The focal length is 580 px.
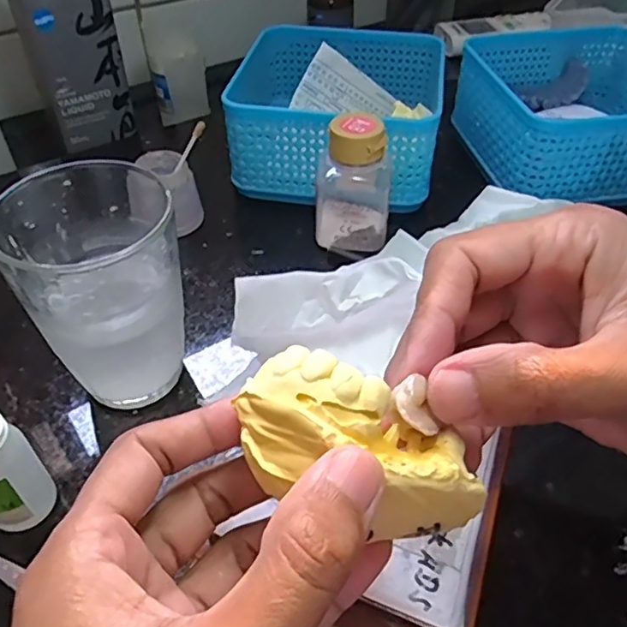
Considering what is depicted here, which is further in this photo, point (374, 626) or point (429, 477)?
point (374, 626)

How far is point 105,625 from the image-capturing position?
0.409 feet

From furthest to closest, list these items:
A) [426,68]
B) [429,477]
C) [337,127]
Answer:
[426,68]
[337,127]
[429,477]

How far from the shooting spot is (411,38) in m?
0.417

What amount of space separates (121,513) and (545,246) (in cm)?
13.9

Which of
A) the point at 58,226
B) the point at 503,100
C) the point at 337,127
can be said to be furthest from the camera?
the point at 503,100

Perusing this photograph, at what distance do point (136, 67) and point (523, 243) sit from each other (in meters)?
0.477

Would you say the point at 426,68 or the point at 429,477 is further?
the point at 426,68

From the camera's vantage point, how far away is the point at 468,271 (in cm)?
16.8

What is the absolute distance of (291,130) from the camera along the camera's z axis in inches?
13.62

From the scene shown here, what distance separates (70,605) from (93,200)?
0.168 meters

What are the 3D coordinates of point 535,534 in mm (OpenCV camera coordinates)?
(86, 86, 226)

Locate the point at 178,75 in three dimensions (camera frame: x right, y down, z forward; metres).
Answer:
(-0.105, -0.185, 0.457)

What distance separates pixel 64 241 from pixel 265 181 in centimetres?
15.4

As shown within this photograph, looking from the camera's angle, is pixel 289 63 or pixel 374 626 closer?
pixel 374 626

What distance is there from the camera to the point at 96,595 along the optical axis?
130mm

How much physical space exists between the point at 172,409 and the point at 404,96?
308mm

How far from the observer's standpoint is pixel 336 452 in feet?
0.450

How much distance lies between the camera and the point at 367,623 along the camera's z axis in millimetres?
188

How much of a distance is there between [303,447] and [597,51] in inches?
16.88

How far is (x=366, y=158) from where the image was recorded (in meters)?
0.308

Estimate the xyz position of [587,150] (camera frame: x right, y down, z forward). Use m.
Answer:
(0.161, -0.096, 0.344)

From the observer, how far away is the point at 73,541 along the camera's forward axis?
0.462 ft
